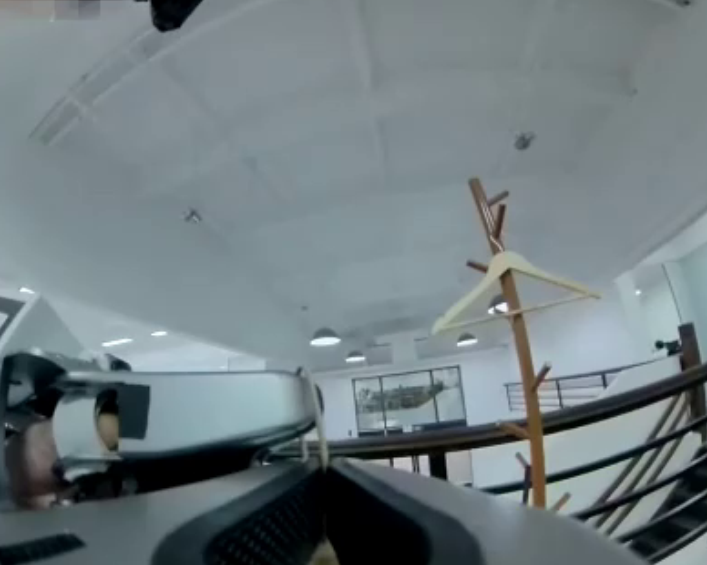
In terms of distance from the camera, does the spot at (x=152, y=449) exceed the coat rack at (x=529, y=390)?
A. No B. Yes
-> A
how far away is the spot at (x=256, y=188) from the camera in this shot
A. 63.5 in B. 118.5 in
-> B
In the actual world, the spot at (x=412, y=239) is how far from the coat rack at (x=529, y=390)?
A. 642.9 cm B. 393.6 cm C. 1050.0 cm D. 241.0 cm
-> B
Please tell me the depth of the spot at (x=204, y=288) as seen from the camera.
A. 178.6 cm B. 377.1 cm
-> B
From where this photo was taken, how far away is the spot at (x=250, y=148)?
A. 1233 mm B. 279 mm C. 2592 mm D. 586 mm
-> C
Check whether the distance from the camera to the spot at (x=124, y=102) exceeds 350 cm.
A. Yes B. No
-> B
